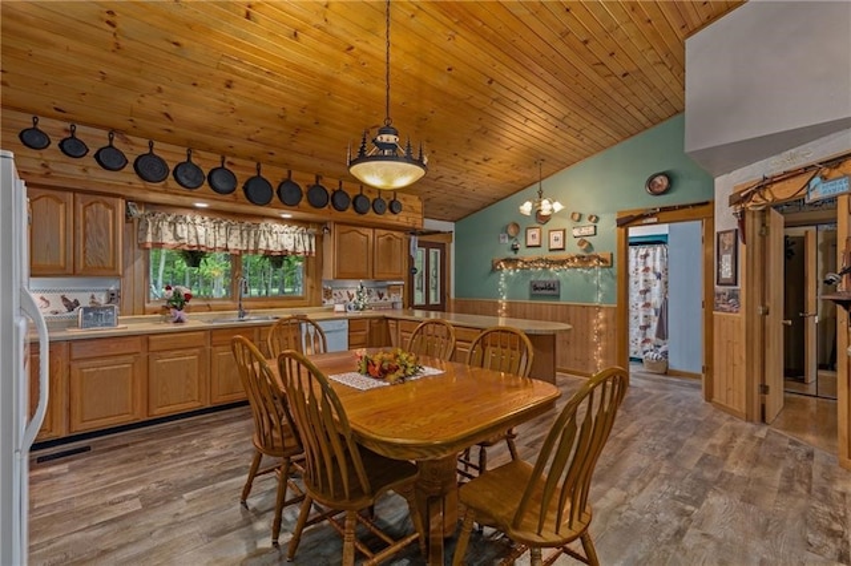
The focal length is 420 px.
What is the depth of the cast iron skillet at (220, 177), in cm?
398.2
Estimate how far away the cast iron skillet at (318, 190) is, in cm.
469.9
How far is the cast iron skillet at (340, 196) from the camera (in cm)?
491.4
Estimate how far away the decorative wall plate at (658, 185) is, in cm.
497.9
